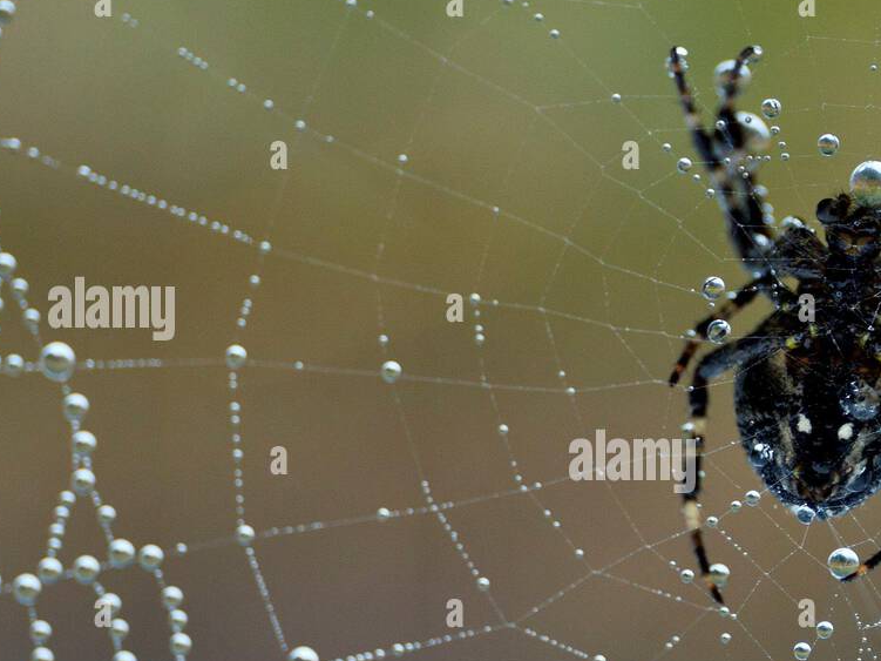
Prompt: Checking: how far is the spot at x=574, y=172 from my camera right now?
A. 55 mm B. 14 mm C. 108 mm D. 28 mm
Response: C

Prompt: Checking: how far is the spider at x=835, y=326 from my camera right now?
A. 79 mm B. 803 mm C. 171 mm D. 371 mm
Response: A

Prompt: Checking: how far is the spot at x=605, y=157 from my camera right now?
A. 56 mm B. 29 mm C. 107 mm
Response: C

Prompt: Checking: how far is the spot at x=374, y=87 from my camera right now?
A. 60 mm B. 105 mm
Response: B

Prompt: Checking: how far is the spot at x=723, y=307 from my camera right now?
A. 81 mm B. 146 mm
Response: A

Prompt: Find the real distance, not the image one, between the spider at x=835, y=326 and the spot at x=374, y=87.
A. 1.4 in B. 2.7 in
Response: A

